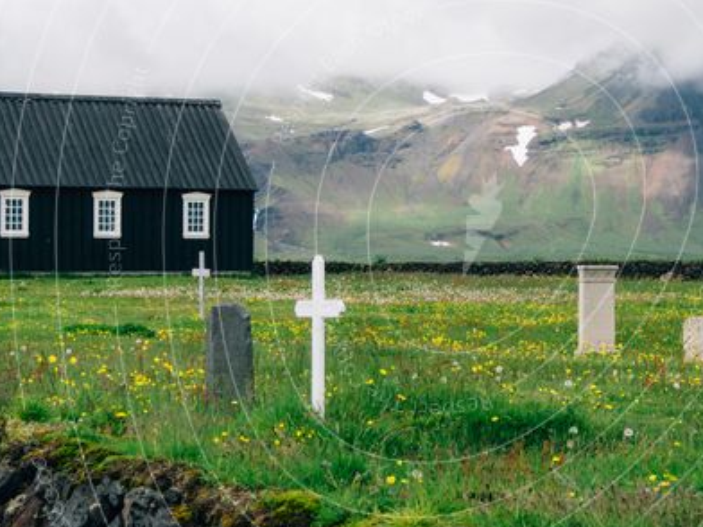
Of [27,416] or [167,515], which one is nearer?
[167,515]

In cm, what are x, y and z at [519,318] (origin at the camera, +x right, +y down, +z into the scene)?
(312, 102, 2602)

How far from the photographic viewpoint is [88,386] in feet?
51.7

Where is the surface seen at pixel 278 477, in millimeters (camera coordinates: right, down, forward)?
(-532, 1583, 10441)

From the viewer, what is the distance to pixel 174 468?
11098 mm

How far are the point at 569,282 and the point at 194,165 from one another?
22.4 m

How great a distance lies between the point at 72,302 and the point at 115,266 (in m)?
22.6

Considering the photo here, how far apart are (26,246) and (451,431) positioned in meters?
47.2

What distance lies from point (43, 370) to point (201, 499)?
26.2ft

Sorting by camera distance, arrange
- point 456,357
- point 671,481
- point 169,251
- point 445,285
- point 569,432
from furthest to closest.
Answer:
point 169,251, point 445,285, point 456,357, point 569,432, point 671,481

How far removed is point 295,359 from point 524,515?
886 centimetres

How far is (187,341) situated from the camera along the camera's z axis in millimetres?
21782

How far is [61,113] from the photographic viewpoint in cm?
5923

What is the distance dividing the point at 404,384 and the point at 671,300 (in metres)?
20.9

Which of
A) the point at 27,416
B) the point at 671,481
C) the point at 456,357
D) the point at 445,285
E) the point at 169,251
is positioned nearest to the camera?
the point at 671,481

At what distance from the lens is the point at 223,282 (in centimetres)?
4863

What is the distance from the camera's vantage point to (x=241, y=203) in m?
58.9

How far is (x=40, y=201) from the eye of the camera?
57366 mm

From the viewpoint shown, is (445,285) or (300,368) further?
(445,285)

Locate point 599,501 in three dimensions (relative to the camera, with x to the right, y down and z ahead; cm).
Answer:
(163, 156, 910)

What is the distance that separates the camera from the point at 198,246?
5871 cm

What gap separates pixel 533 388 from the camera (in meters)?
15.3

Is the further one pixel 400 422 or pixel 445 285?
pixel 445 285
